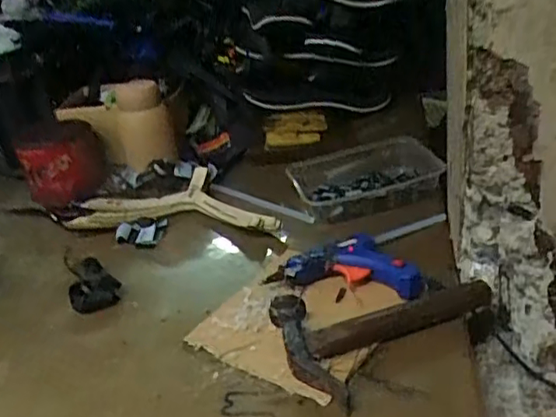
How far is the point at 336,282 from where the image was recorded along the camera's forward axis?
60.1 centimetres

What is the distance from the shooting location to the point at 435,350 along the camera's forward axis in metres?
0.50

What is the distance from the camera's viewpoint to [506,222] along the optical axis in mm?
500

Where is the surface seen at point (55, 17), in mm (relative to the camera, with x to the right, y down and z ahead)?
(-371, -319, 1049)

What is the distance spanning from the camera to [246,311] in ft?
1.90

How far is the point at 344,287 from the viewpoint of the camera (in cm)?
59.6

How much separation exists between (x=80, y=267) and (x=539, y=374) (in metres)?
0.47

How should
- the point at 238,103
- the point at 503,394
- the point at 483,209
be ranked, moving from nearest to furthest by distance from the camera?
1. the point at 483,209
2. the point at 503,394
3. the point at 238,103

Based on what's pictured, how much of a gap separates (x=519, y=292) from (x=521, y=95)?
0.19 metres

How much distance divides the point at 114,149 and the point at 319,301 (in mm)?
473

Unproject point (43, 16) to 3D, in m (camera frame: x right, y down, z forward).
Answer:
(-0.394, -0.323, 1.058)

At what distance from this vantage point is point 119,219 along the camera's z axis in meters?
0.77

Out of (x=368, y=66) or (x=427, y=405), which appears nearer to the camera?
(x=427, y=405)

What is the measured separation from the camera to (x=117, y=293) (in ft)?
2.13

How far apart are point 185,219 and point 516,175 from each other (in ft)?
1.42

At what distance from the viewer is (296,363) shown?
48.2 cm

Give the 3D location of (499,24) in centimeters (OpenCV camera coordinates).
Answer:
(14.8, -12.3, 40.7)

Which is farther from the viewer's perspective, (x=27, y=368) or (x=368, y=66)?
(x=368, y=66)

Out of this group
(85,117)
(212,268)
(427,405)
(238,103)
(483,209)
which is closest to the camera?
(427,405)

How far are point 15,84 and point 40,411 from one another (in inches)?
23.24

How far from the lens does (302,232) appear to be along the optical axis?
0.75 metres

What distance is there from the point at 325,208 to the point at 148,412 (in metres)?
0.32

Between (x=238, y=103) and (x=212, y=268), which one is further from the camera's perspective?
(x=238, y=103)
